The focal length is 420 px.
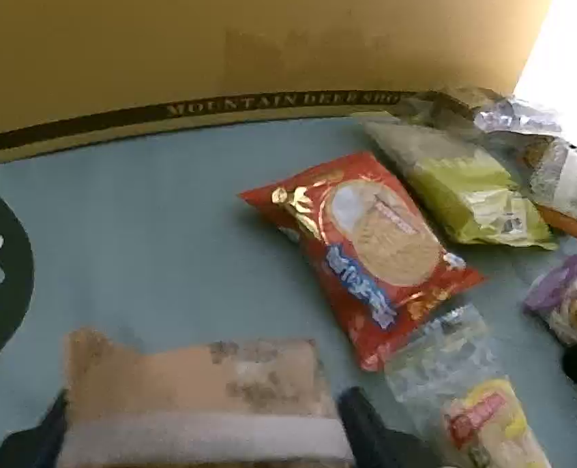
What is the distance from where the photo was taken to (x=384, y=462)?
0.07 meters

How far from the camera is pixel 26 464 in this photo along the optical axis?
0.06 metres

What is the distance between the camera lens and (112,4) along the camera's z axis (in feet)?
0.46

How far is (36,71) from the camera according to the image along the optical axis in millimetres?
146

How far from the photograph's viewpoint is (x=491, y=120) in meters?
0.19

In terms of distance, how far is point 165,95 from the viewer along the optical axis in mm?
181

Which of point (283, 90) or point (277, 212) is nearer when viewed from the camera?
point (277, 212)

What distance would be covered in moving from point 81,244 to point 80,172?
0.04 metres

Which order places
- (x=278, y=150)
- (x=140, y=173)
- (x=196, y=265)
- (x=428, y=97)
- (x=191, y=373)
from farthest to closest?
1. (x=428, y=97)
2. (x=278, y=150)
3. (x=140, y=173)
4. (x=196, y=265)
5. (x=191, y=373)

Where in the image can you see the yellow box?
(232, 9)

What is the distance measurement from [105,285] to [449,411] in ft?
0.40

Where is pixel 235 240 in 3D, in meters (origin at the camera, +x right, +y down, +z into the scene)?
(-0.020, 0.003, 0.158)

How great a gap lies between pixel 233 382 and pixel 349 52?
0.17m

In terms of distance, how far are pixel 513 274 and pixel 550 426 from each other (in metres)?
0.07

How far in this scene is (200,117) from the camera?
198 millimetres

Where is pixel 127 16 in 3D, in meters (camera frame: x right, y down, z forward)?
(-0.060, -0.091, 0.146)

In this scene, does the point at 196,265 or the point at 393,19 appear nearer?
the point at 196,265

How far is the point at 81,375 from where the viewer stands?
82mm
